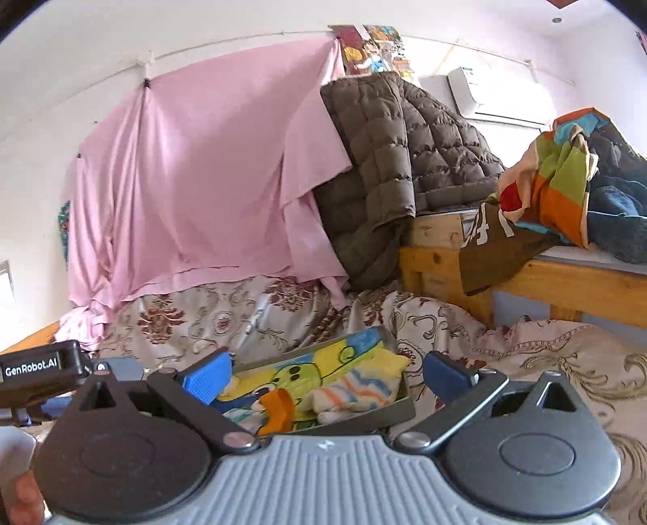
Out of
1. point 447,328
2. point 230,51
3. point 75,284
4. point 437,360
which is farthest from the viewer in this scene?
point 230,51

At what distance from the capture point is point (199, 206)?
40.14 inches

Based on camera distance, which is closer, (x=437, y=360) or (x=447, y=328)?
(x=437, y=360)

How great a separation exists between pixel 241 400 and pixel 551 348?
1.720ft

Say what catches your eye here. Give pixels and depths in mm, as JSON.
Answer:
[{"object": "pink sheet", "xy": [194, 181], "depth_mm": 1015}, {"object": "grey tray", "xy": [404, 408], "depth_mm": 338}, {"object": "striped sock", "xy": [356, 392], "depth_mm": 383}, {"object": "brown quilt", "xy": [384, 161], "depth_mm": 654}]

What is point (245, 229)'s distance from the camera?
3.481 feet

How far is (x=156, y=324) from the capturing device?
702mm

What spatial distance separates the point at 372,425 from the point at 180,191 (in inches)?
40.91

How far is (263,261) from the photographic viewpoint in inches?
40.11

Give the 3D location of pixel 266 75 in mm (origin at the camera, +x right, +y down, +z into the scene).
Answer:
(-265, -890, 1057)

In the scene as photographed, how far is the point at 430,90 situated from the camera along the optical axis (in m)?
1.258

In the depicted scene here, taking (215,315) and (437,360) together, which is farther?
(215,315)

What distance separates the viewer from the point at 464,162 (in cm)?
72.1

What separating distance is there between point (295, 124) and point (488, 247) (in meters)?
0.760

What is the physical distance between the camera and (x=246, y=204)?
3.499 ft

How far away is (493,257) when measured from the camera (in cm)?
40.5

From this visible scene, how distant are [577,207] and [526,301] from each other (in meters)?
0.161

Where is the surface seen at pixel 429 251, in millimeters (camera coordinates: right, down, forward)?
(218, -63, 614)
